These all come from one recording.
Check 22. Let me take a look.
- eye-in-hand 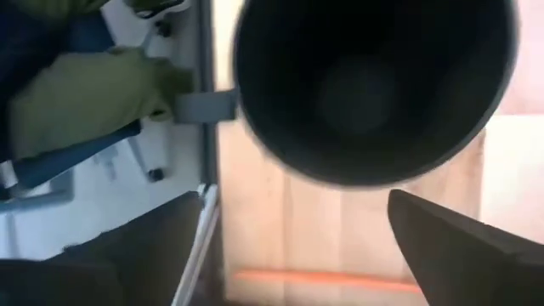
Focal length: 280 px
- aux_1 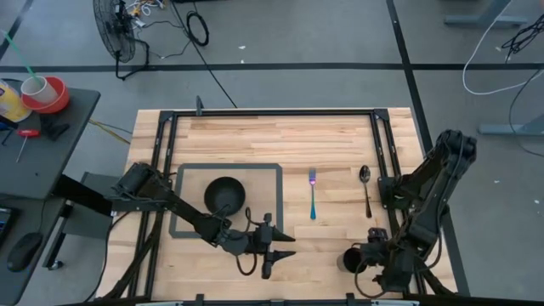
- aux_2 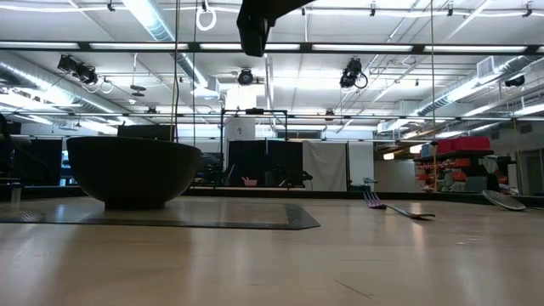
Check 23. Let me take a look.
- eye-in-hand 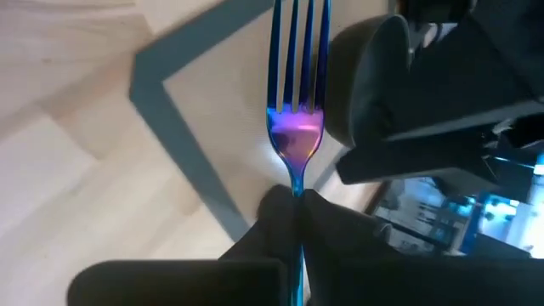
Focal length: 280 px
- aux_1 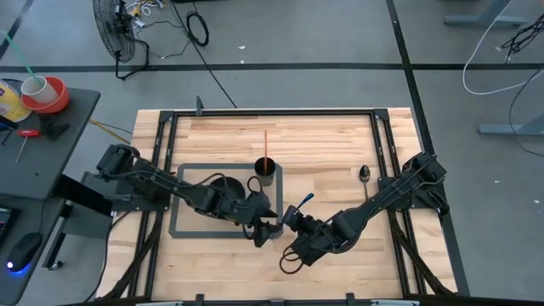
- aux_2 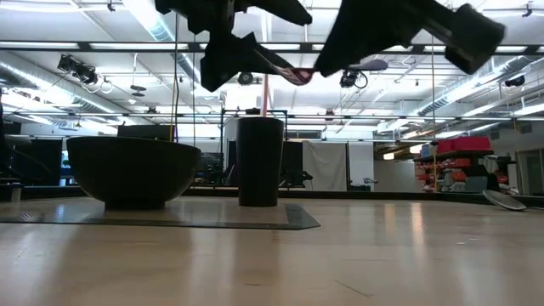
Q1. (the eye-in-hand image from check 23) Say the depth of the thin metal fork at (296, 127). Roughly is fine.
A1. 11 cm.

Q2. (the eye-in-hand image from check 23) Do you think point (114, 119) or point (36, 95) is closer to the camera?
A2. Point (36, 95).

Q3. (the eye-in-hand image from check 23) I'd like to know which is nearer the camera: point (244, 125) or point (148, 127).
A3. Point (148, 127).

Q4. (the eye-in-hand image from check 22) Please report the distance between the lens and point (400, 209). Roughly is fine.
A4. 10 cm.

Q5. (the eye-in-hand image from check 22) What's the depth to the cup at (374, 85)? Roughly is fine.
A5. 20 cm.

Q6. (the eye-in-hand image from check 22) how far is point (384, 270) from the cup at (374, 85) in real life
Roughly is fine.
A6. 14 cm.

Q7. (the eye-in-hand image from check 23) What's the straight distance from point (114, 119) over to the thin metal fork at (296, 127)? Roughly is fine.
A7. 13 cm.

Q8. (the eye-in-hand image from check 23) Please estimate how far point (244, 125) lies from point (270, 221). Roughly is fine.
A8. 20 cm.

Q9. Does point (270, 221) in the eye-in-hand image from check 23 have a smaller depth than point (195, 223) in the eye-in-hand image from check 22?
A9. Yes.

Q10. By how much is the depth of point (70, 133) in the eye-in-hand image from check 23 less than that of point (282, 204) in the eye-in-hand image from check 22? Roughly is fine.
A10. 6 cm.

